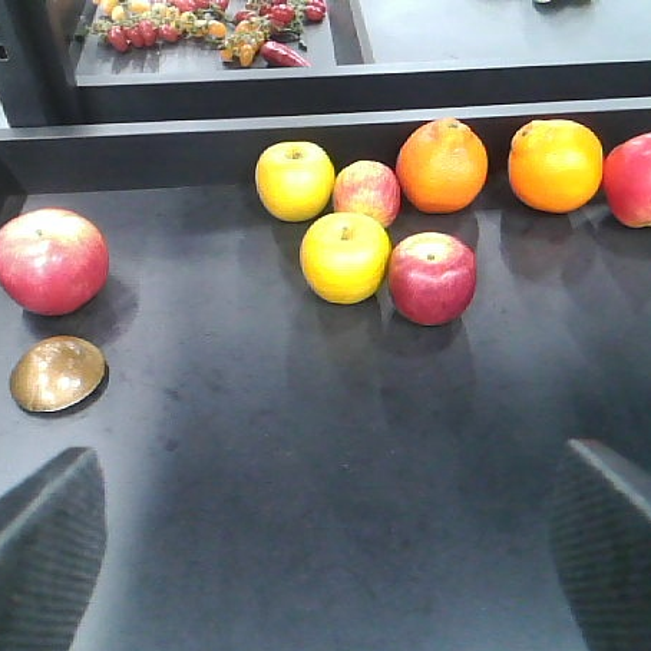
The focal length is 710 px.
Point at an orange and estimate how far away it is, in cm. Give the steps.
Position in the image: (440, 168)
Edge pixels: (409, 199), (474, 133)
Size in the image = √((474 - 409)² + (199 - 133)²) = 93 px
Real size ≈ 9.0 cm
Depth = focal length · real size / size in the image = 710 · 9.0 / 93 = 68.7 cm
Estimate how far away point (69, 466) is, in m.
0.106
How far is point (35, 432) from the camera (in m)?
0.546
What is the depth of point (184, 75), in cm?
81.7
